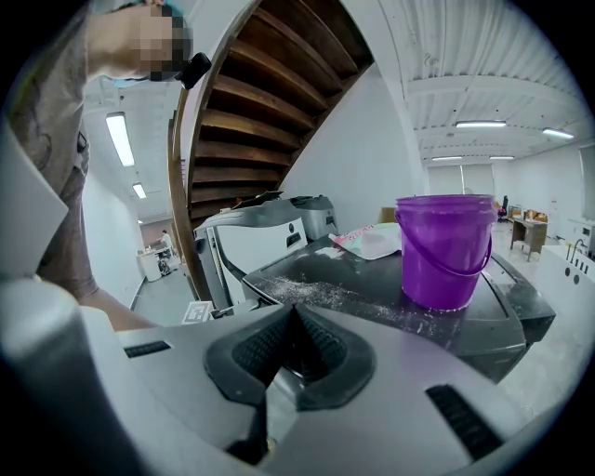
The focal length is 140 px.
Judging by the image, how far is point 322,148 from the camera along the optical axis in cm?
141.5

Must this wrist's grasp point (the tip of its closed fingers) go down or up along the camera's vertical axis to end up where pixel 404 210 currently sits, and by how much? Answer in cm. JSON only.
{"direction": "up", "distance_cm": 9.4}

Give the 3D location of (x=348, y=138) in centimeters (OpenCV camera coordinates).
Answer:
(51.7, -101.5, 122.8)

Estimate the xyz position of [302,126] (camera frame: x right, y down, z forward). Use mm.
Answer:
(51, -1210, 1303)

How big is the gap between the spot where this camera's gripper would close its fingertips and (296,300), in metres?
0.165

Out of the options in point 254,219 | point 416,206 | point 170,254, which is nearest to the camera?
point 416,206

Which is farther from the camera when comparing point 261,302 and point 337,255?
point 337,255

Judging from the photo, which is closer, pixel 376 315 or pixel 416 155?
pixel 376 315

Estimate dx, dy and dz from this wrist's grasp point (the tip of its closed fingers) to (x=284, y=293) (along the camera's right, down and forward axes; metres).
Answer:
(-0.023, 0.067, 0.181)

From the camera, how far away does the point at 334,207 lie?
60.43 inches

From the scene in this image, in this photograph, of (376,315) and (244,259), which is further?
(244,259)

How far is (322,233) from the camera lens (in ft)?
4.089

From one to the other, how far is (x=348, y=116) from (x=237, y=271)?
1.718m

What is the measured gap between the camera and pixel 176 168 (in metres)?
1.115

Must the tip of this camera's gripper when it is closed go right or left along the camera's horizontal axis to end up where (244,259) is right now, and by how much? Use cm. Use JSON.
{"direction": "left", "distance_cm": 24.1}

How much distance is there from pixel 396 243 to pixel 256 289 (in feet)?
1.346

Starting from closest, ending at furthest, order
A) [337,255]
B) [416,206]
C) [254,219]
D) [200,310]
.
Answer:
1. [416,206]
2. [200,310]
3. [337,255]
4. [254,219]

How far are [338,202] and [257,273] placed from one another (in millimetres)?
1316

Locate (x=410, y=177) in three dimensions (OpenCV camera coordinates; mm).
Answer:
(1035, -555, 1030)

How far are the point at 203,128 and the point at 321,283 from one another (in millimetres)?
1289

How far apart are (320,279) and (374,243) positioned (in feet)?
0.610

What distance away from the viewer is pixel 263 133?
3.721 feet

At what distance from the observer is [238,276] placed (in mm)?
658

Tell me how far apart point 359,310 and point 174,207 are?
5.660 feet

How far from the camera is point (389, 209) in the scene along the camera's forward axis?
85.6 cm

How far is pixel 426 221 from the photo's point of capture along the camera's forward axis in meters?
0.147

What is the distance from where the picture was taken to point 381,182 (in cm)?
118.3
